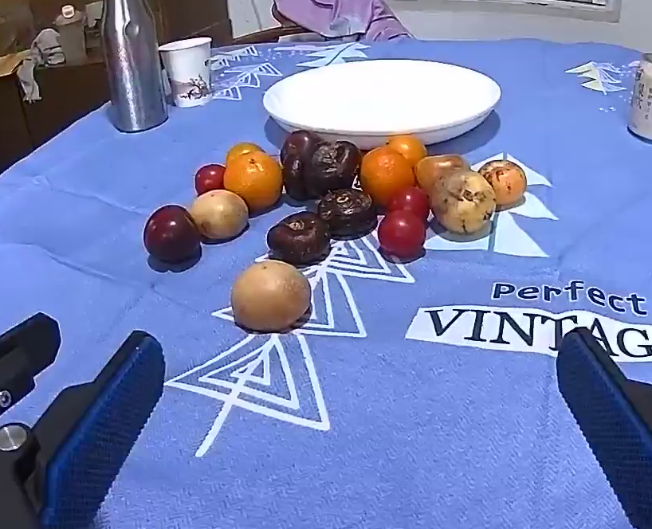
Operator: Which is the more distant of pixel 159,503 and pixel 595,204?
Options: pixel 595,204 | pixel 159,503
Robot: pixel 595,204
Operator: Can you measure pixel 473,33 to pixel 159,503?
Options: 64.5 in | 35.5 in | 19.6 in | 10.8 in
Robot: 64.5 in
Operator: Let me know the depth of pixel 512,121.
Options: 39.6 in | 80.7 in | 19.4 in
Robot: 19.4 in
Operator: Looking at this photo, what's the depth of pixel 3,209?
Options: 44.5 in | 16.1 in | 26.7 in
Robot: 16.1 in
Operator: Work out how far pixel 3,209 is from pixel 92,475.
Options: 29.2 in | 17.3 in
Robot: 17.3 in
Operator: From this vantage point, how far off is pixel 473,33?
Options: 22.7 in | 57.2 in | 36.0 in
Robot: 57.2 in
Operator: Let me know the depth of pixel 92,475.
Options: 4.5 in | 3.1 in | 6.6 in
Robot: 3.1 in
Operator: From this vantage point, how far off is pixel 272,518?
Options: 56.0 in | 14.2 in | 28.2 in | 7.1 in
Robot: 7.1 in
